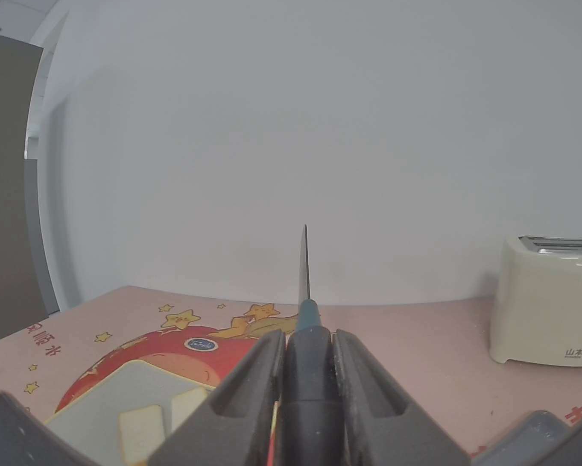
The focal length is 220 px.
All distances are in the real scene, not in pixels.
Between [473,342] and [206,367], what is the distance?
407 millimetres

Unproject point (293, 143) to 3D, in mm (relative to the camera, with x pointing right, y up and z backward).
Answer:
(3, 179, -425)

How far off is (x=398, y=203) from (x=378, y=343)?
0.25 meters

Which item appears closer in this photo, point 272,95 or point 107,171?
point 272,95

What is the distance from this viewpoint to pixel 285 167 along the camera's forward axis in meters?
0.44

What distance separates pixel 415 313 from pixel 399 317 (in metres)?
0.04

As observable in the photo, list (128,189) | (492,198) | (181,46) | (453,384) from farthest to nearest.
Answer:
(128,189) → (181,46) → (492,198) → (453,384)

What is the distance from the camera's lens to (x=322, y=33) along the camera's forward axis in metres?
0.36

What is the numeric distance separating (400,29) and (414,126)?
224 millimetres

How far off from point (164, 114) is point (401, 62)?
0.58 m

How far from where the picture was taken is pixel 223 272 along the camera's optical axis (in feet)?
1.69

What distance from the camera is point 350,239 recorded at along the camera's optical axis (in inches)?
16.72

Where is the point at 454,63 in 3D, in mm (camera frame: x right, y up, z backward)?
(330, 346, -305)

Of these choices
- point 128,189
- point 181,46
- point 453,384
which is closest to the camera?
point 453,384

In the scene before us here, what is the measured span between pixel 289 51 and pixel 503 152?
500mm

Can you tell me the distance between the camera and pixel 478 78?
29.5 cm

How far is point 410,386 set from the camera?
219 mm

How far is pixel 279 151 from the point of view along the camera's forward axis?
0.43 meters

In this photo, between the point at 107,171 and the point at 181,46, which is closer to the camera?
the point at 181,46

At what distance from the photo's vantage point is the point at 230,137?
0.46 metres

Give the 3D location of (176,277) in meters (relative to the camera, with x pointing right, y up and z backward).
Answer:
(-0.310, -0.121, -0.562)

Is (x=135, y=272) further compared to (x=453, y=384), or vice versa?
(x=135, y=272)

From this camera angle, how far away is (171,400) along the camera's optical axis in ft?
0.73
